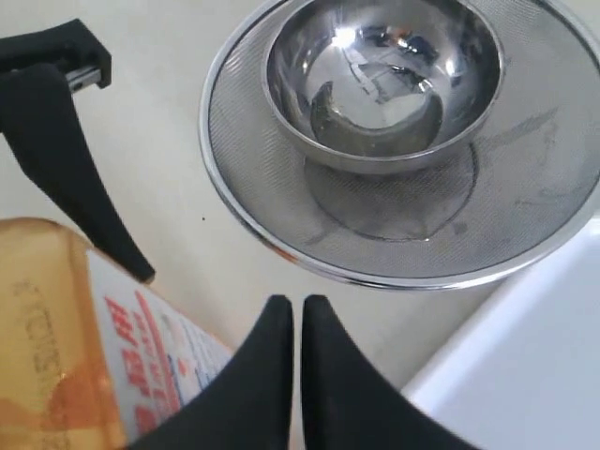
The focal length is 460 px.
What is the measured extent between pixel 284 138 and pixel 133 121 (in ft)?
0.44

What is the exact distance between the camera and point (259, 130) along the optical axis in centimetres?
28.0

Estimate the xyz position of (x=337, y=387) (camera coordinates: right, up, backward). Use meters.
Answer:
(0.007, -0.030, -0.076)

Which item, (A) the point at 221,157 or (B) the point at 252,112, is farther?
(B) the point at 252,112

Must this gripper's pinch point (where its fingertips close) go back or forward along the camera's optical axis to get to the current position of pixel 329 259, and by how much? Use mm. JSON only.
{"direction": "forward", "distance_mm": 107}

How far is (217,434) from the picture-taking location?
0.06 meters

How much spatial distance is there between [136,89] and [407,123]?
0.708 feet

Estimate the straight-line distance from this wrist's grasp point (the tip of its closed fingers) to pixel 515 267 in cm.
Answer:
12.1

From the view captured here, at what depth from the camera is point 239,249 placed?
0.29 metres

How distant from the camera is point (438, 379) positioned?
245mm

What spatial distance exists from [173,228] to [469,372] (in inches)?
7.73

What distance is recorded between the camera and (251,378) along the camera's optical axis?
78 millimetres

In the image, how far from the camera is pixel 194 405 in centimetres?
7.0

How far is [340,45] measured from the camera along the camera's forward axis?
29.8cm

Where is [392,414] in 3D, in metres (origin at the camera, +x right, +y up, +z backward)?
(0.014, -0.030, -0.068)

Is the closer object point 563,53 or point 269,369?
point 269,369

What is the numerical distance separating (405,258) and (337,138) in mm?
84

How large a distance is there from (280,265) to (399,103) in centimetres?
12.5

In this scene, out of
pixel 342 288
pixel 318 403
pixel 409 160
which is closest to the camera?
pixel 318 403

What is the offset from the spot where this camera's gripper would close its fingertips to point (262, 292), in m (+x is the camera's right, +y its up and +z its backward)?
(-0.021, -0.020, -0.158)

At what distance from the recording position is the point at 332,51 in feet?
0.98

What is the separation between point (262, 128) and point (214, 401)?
22.4cm

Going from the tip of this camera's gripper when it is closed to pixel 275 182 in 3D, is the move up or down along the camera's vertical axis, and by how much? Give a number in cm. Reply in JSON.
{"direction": "up", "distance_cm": 4.6}

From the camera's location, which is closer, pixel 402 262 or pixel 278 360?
pixel 278 360

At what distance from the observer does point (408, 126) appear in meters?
0.28

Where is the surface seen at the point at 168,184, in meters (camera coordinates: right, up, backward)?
(-0.090, 0.015, -0.322)

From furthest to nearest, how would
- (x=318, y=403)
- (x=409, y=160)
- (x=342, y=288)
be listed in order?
(x=342, y=288), (x=409, y=160), (x=318, y=403)
